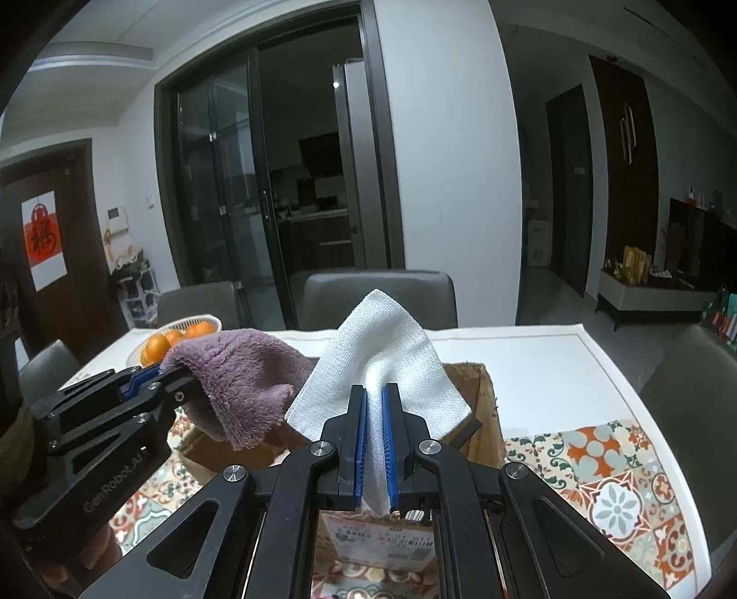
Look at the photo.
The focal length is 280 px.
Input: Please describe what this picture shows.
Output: Two black robotic grippers hold a white cloth and a purple cloth near an open cardboard box on a dining table, with chairs, doorways and other furniture in the room behind.
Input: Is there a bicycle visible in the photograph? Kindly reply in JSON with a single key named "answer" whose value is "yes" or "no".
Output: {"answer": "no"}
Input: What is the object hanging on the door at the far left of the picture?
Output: A red and white paper decoration
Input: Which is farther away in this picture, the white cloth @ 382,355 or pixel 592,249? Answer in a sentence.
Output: Pixel 592,249 is further.
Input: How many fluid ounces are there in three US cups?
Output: Three US cups contain 24 US fluid ounces.
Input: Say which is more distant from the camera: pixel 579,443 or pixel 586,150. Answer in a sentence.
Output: Pixel 586,150 is more distant.
